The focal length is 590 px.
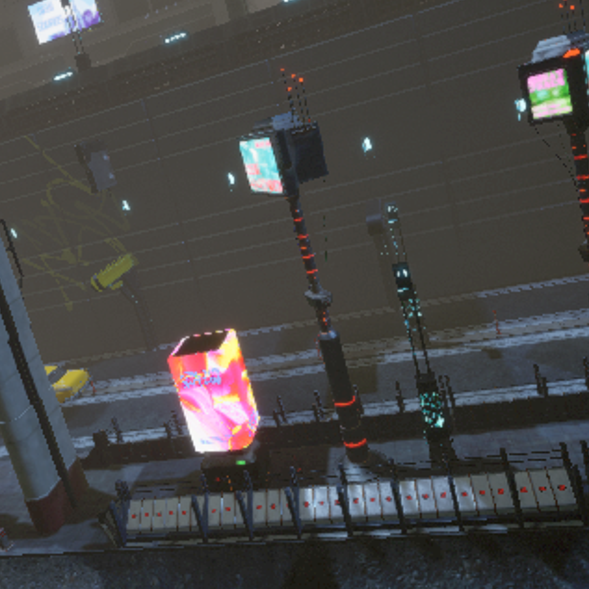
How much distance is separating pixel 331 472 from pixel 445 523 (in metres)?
3.59

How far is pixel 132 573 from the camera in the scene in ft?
50.8

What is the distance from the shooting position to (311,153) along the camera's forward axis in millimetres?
13385

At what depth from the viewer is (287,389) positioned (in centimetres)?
2235

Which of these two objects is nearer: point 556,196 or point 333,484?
point 333,484

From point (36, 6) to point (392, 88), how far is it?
29.4 m

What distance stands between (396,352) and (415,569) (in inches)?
396

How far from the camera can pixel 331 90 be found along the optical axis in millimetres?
25000

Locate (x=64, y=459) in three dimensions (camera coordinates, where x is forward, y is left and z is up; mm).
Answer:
(17504, 7008, -4934)

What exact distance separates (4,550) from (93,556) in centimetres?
296

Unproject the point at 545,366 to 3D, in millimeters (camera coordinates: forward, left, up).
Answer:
(20127, -7517, -2105)

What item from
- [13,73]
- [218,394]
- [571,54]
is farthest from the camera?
[13,73]

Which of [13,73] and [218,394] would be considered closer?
[218,394]

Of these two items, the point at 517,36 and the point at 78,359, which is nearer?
the point at 517,36

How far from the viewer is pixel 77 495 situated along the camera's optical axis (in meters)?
17.9

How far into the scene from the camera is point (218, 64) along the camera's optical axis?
83.9 ft

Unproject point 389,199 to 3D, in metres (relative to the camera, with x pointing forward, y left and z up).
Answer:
(26.31, -3.88, 4.20)

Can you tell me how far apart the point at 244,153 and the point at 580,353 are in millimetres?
12593

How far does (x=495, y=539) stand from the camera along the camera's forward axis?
45.9ft

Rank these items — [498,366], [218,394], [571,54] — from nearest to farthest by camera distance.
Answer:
1. [571,54]
2. [498,366]
3. [218,394]

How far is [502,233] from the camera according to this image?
26288 millimetres

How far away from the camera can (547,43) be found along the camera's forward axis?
41.6ft

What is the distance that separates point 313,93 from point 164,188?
26.7ft
